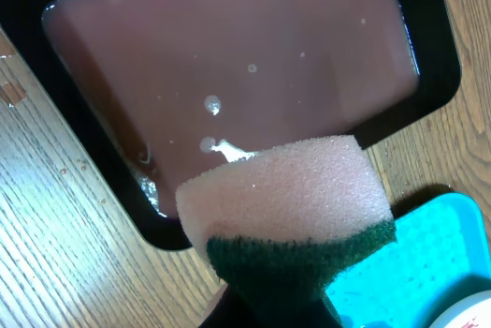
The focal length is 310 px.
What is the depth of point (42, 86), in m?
0.165
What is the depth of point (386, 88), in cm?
26.5
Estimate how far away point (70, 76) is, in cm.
20.0
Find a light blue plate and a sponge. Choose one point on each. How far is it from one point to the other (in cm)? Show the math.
Light blue plate: at (398, 289), depth ≈ 31.7 cm
Sponge: at (284, 212), depth ≈ 7.1 cm
Difference in the image plane ≈ 18.0 cm
Depth difference = 31.7 - 7.1 = 24.6 cm
Straight-line distance = √(difference in the image plane² + depth difference²) = √(18.0² + 24.6²) = 30.5 cm
